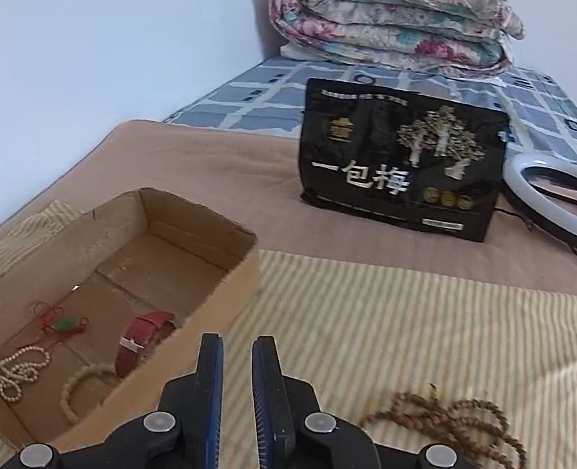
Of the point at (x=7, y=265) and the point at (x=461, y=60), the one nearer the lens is the point at (x=7, y=265).
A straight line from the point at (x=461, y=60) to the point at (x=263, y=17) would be 62 cm long.
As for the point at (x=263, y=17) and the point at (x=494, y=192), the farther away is the point at (x=263, y=17).
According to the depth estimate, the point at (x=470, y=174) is 40 cm from the camera.
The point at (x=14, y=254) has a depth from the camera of 40 cm.
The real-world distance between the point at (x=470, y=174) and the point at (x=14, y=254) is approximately 54 cm.
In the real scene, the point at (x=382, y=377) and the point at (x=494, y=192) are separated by 24 cm, point to point.
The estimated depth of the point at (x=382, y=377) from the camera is 30 cm.
